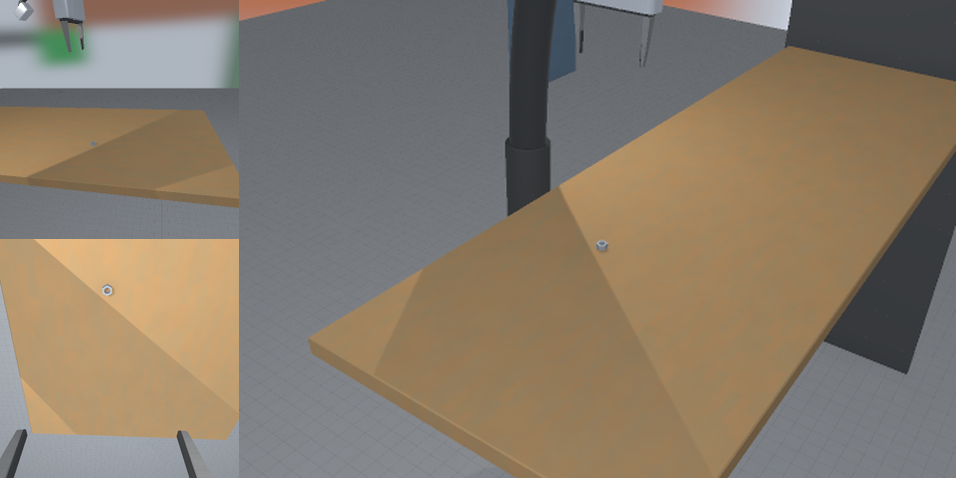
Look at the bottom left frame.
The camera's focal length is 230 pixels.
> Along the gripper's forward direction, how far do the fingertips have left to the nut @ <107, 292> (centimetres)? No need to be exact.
about 30 centimetres
